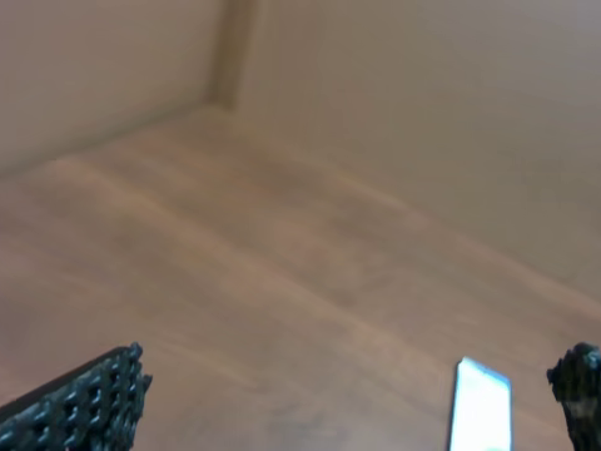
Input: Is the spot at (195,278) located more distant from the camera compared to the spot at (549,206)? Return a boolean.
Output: false
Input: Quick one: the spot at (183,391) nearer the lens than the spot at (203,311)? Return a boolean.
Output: true
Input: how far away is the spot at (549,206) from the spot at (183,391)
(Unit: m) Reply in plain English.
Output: The actual distance between the spot at (183,391) and the spot at (549,206) is close to 0.702 m.
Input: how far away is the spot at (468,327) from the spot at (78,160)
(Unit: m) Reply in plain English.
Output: The segment joining the spot at (78,160) and the spot at (468,327) has a length of 0.658 m.
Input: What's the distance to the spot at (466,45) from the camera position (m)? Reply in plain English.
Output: The camera depth at the spot at (466,45) is 0.685 m.
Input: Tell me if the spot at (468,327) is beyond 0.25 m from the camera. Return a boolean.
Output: true
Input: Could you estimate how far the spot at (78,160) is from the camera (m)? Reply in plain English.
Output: The spot at (78,160) lies at roughly 0.663 m from the camera.
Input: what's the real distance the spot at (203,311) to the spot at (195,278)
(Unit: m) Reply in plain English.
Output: The vector from the spot at (203,311) to the spot at (195,278) has a length of 0.054 m.
